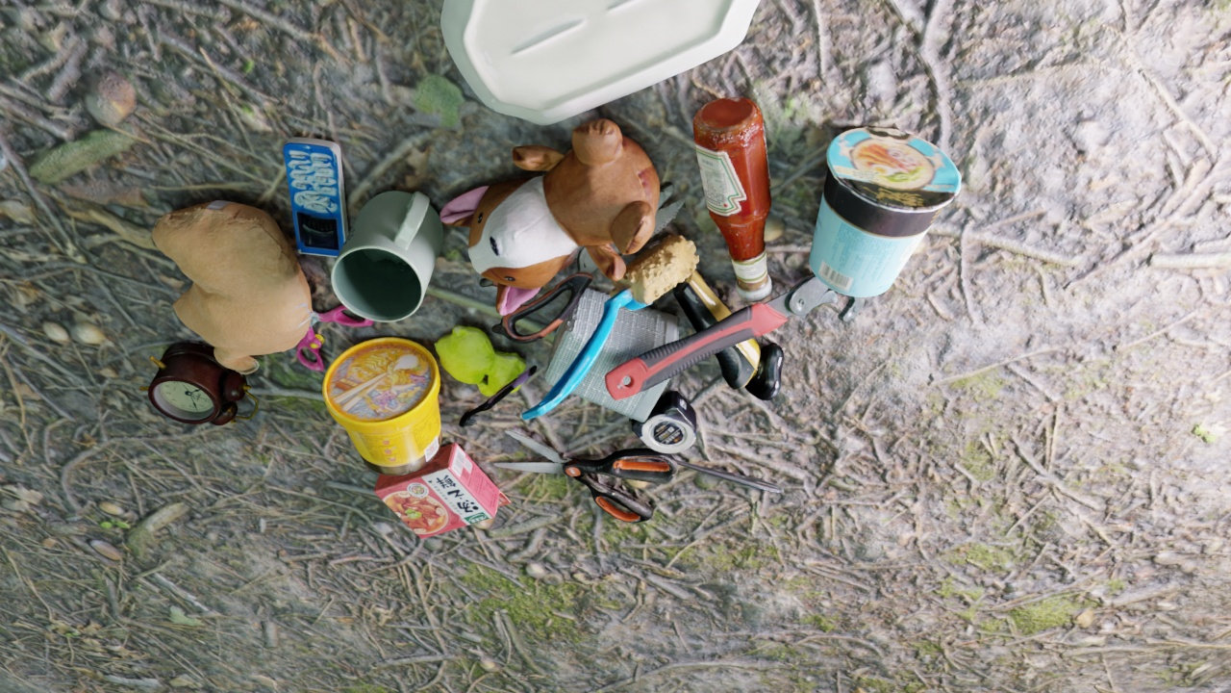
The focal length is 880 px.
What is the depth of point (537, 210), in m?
0.712
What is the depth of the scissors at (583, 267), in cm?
83.8
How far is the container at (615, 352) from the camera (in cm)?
89.2
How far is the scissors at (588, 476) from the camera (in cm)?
106.0
